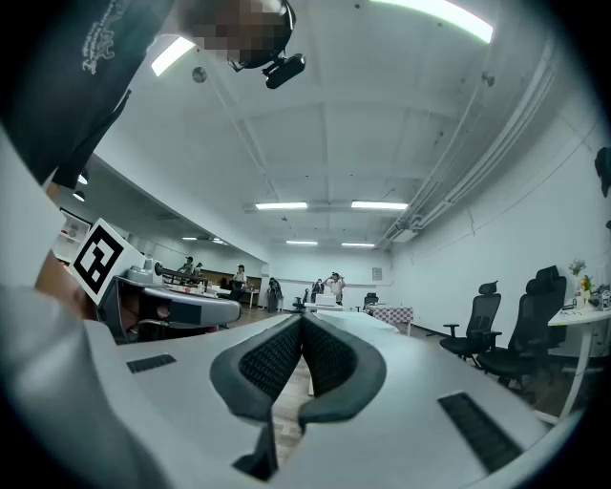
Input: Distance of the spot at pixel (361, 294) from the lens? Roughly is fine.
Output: 560 centimeters
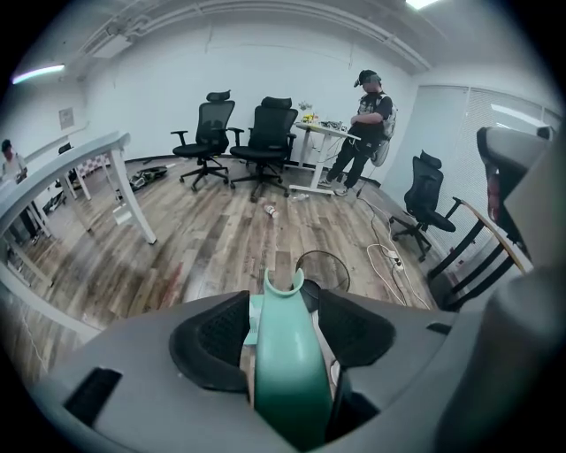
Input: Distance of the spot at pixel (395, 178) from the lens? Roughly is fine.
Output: 219 centimeters
